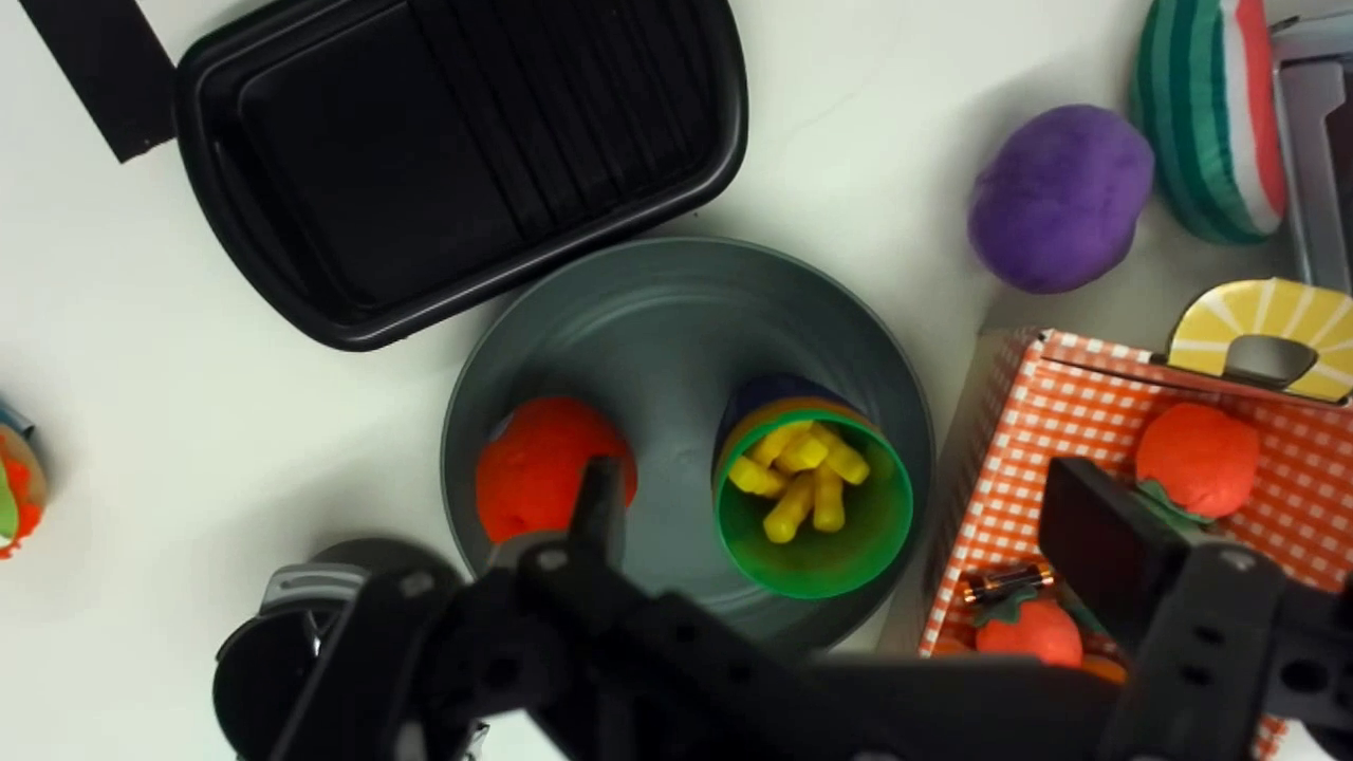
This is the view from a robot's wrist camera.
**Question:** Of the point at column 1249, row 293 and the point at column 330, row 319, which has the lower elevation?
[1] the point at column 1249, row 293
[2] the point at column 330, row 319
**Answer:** [2] the point at column 330, row 319

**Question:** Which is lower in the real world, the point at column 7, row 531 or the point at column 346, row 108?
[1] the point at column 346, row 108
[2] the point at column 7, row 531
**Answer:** [1] the point at column 346, row 108

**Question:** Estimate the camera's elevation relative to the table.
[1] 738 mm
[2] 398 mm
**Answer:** [2] 398 mm

